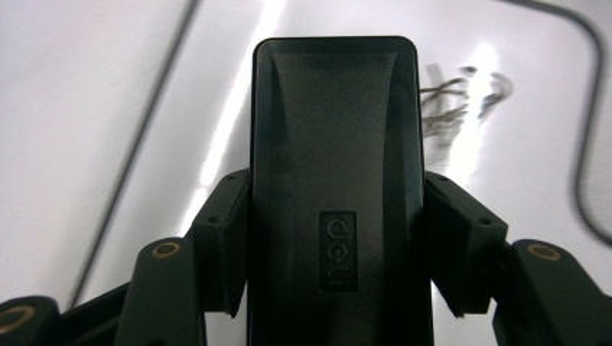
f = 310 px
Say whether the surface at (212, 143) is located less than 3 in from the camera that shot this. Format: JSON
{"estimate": false}
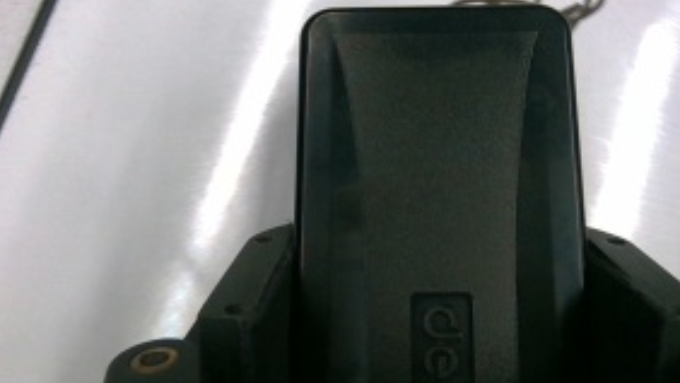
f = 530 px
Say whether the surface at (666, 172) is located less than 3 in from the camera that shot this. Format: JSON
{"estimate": false}
